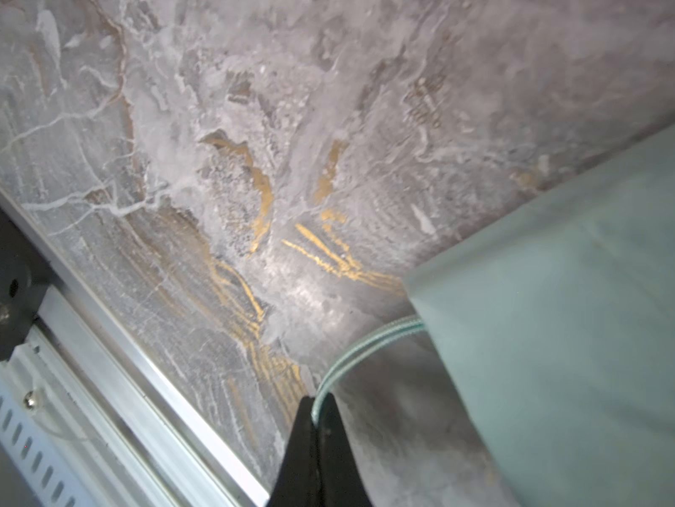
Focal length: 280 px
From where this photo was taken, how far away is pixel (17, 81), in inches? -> 5.8 in.
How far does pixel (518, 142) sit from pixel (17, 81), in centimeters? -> Approximately 24.9 cm.
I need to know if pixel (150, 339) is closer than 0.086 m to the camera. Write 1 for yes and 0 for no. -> 0
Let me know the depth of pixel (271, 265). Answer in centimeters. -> I'd say 11.7 cm.
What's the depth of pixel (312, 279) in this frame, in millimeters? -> 113 mm or so.
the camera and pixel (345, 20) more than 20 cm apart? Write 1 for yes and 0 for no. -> 0
